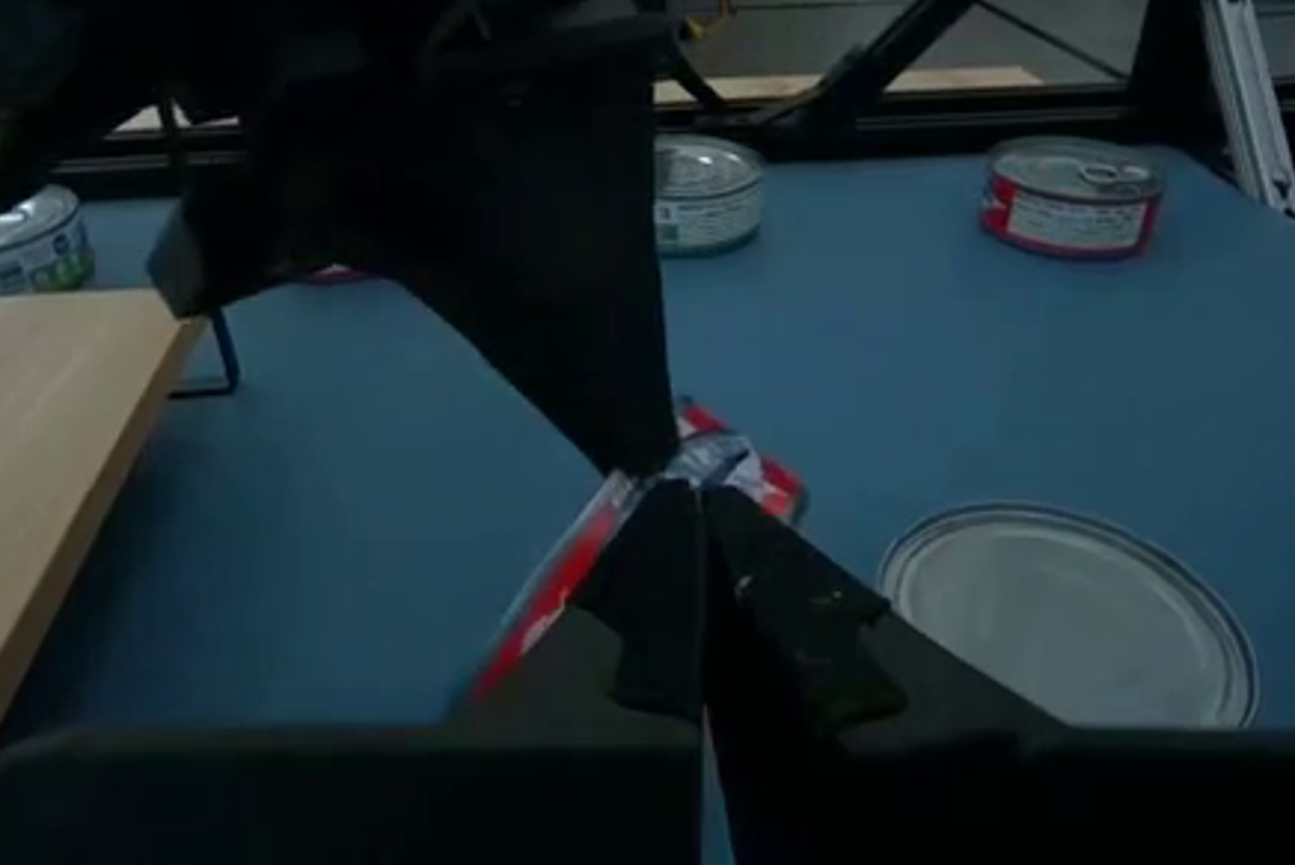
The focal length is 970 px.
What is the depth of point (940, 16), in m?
0.546
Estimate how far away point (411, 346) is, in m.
0.405
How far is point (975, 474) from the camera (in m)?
0.331
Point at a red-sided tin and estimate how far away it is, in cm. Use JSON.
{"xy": [1076, 191], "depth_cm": 45.5}
